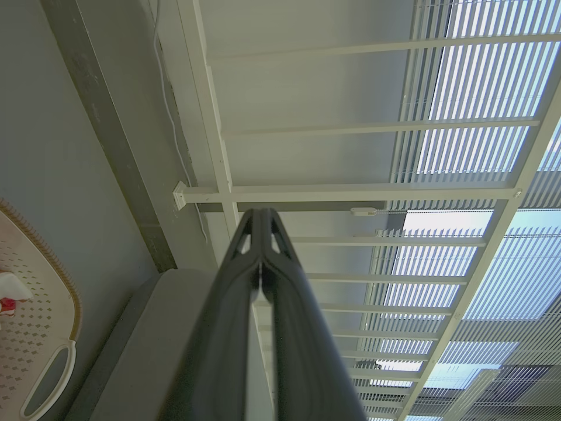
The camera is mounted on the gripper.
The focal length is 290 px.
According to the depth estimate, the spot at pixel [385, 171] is 1.087 metres from the camera.
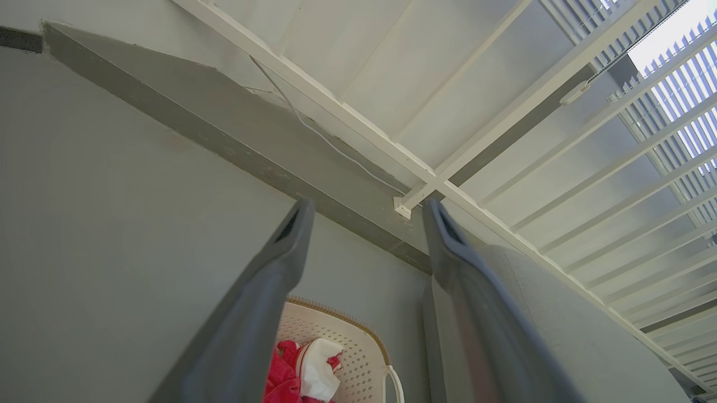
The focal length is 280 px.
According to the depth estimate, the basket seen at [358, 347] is 0.499 metres from the camera.
